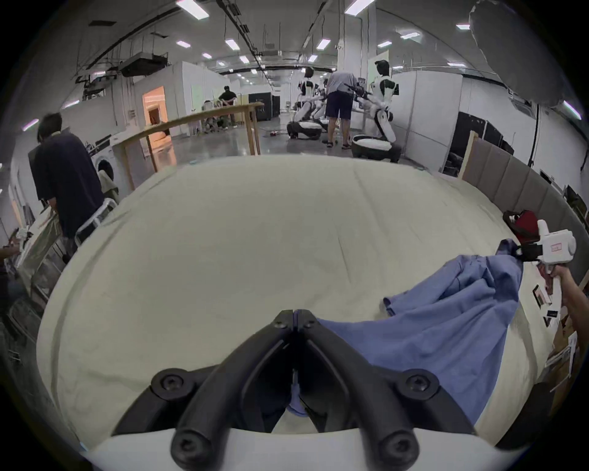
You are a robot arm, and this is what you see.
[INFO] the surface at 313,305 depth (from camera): 9.7 inches
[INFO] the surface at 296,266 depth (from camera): 11.9 inches
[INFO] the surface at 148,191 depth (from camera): 22.8 inches
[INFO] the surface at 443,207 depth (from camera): 19.4 inches
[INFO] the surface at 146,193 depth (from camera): 22.0 inches
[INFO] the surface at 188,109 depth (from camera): 170.8 inches
